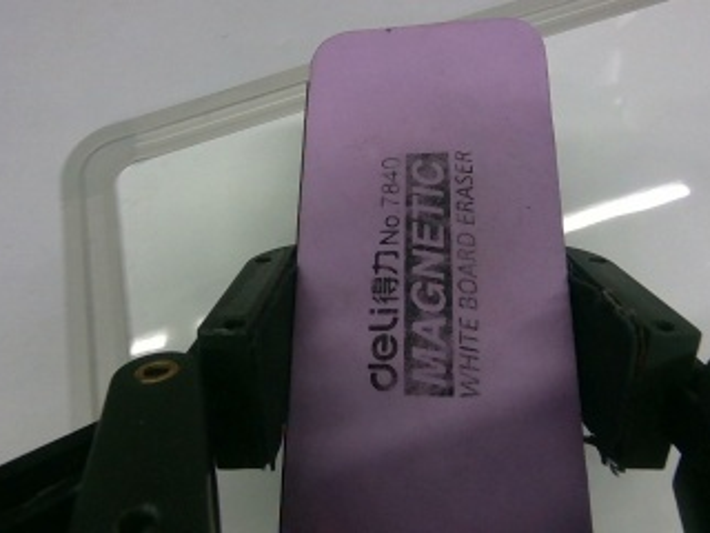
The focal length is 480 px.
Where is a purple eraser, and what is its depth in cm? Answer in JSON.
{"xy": [435, 425], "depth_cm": 7.6}
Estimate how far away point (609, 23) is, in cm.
15.7
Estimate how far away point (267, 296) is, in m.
0.07
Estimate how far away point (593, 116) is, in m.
0.15
